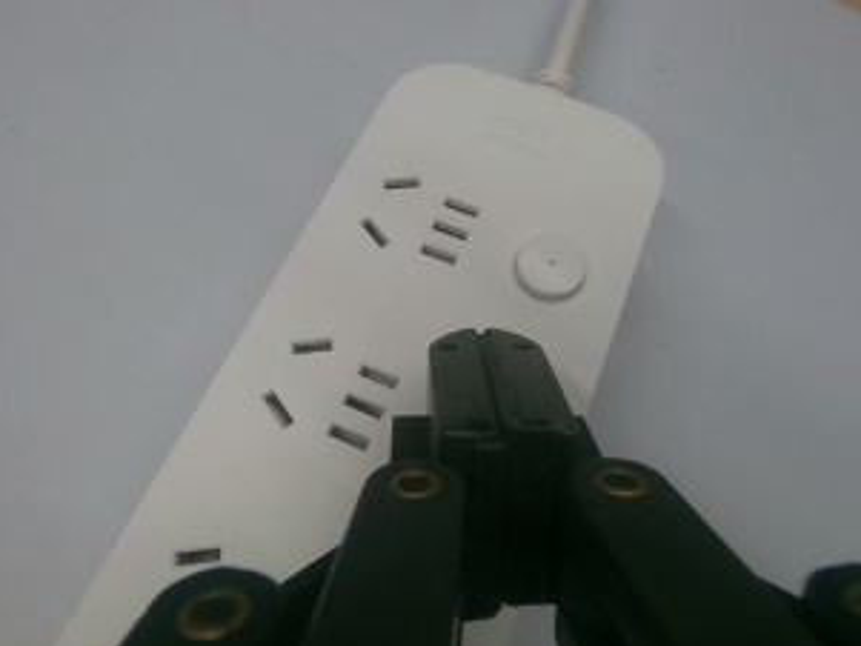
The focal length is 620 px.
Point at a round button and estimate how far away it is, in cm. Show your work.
Position in the image: (550, 264)
Edge pixels: (516, 268), (584, 268)
Apparent span = 584 - 516 = 68 px
Real span: about 1.4 cm
Distance = focal length * real span / apparent span = 620 * 1.4 / 68 = 12.8 cm
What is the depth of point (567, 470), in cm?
7.2
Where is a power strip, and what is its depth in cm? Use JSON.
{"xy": [476, 232], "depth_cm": 13.0}
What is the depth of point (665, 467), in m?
0.143
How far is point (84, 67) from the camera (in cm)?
18.9
